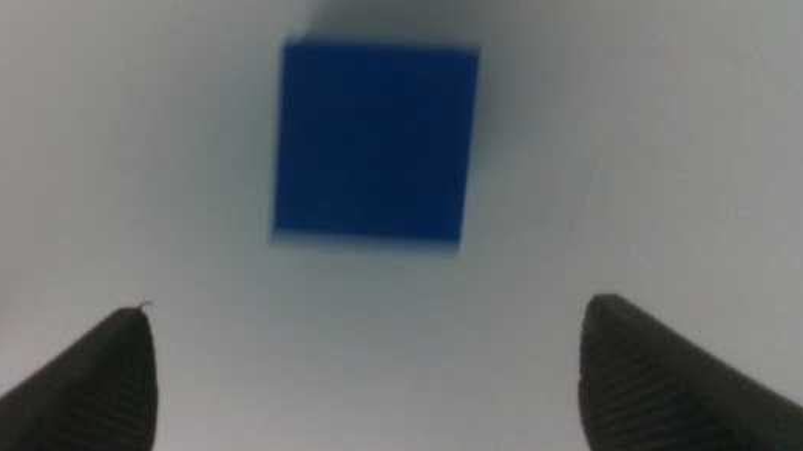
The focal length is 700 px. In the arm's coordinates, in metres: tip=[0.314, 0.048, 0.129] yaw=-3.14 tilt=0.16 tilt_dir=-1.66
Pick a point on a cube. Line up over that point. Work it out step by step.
Cube: at (376, 144)
Spot straight below the gripper: (355, 252)
Gap right in the image ≈ 0.005 m
Gap up in the image ≈ 0.028 m
Image right, in the arm's axes = (cos(yaw), sin(yaw)) = (cos(-3.14), sin(-3.14)) = (-1.000, -0.002)
Image up, in the arm's axes = (-sin(yaw), cos(yaw)) = (0.002, -1.000)
Move = gap right × image right + gap up × image up = 0.005 × (-1.000, -0.002) + 0.028 × (0.002, -1.000) = (-0.005, -0.028) m
Goal = tip + move = (0.314, 0.048) + (-0.005, -0.028) = (0.309, 0.020) m
Length of the move = √((-0.005)² + (-0.028)²) = 0.028 m
Lined up already (within 0.02 m)? 0.028 ≥ 0.02, so no
